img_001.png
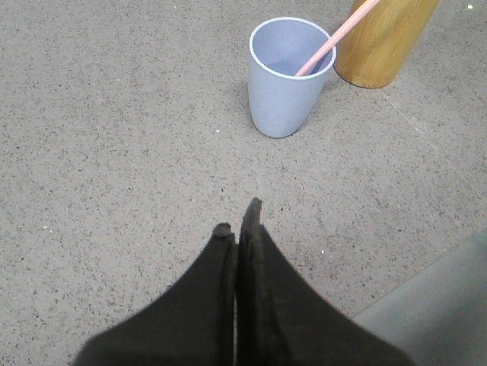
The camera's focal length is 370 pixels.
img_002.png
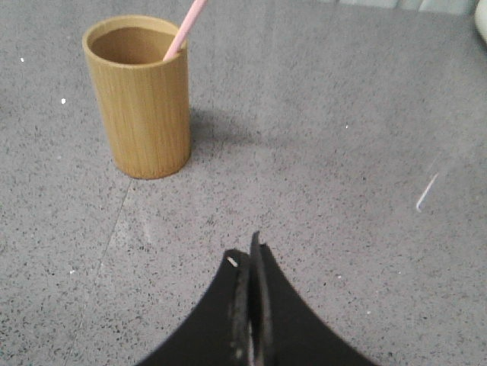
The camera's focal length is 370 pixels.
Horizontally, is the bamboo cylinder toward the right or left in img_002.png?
Left.
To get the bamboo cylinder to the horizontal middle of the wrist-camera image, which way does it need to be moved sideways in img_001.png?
Left.
